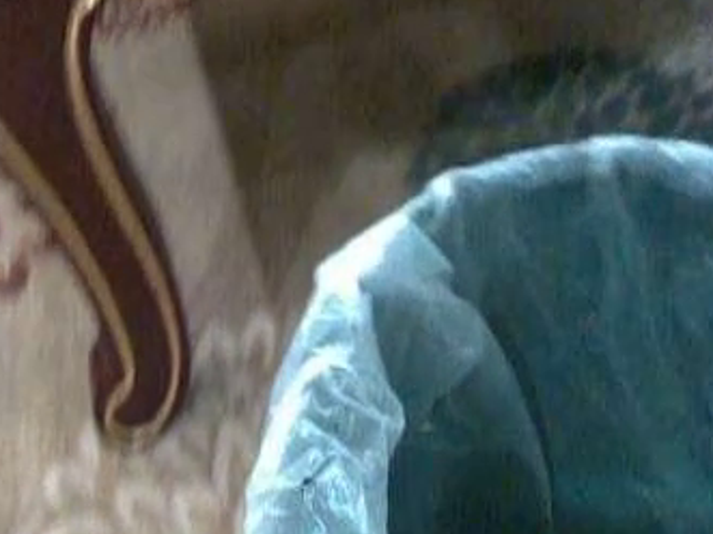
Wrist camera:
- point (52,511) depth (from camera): 0.591 m.
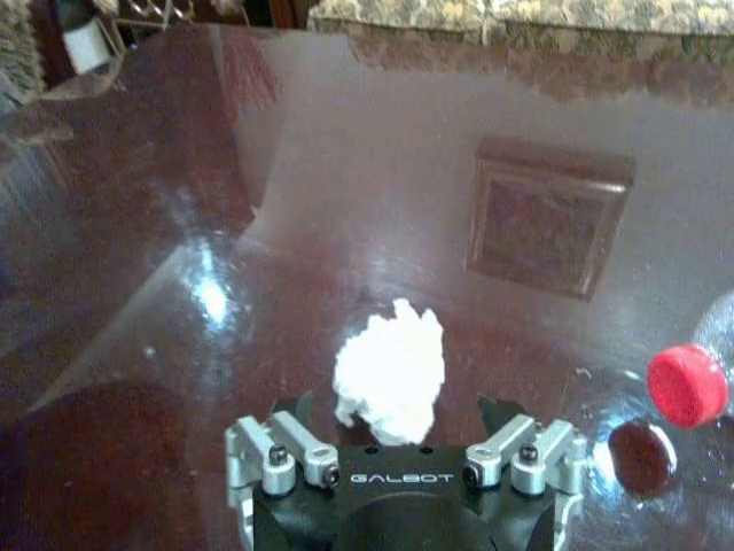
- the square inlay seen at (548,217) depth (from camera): 0.369 m.
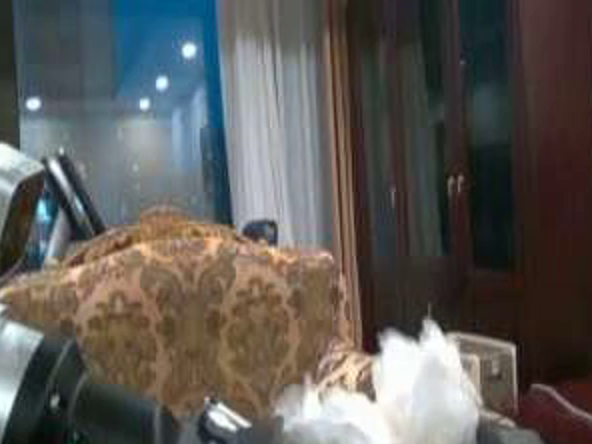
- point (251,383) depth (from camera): 1.774 m.
